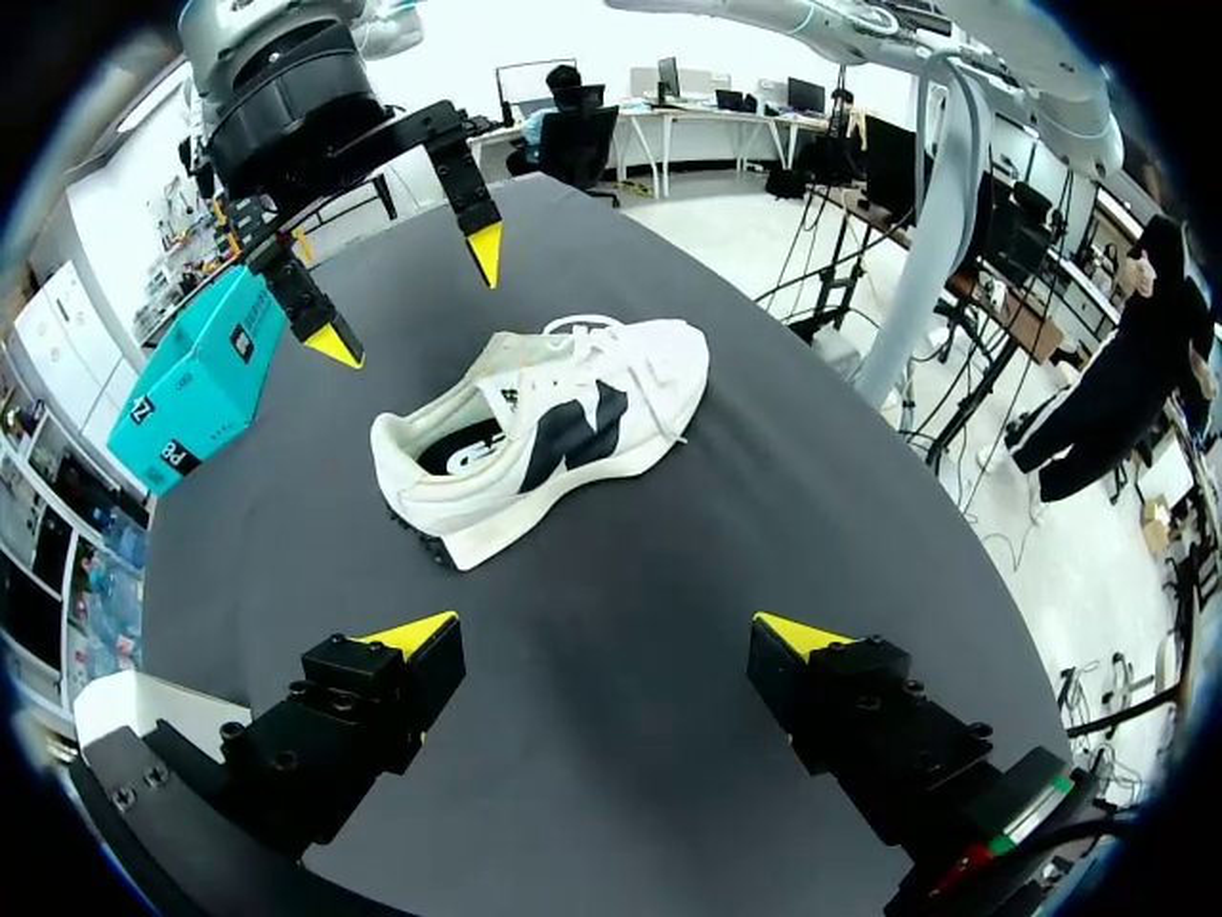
The span of the shoe near <554, 415> from edge to edge is 12.4 cm.
